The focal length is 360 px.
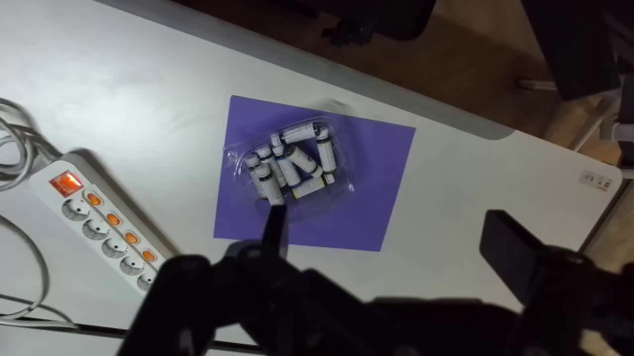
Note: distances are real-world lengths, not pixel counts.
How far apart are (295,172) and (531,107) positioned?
1473 millimetres

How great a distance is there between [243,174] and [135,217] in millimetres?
192

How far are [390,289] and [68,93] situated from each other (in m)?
0.679

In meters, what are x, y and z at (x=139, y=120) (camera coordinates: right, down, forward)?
(-0.275, -0.092, 0.559)

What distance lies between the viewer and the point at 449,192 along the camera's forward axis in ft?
2.342

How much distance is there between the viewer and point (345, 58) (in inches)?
55.96

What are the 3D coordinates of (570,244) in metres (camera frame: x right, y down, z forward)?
(0.572, 0.146, 0.828)

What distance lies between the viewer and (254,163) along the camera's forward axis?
1.948ft

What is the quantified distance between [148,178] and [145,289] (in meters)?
0.200

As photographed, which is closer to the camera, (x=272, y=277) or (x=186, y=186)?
(x=272, y=277)

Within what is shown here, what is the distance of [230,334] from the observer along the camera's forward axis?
0.751 meters

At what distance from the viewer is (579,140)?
1.625 m

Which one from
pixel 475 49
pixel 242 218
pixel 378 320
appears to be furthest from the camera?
pixel 475 49

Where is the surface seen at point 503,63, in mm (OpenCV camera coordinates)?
(783, -498, 1543)

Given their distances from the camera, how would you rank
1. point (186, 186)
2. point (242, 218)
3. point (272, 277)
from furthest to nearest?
point (242, 218), point (186, 186), point (272, 277)

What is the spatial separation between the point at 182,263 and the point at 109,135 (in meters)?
0.542

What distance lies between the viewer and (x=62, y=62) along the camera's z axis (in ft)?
1.672

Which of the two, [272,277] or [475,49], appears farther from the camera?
[475,49]

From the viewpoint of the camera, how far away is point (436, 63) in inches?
58.75

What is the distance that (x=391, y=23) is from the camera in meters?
0.742

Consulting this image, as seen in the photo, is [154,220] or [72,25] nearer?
[72,25]

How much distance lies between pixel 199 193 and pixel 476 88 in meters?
1.356

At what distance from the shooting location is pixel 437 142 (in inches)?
26.31
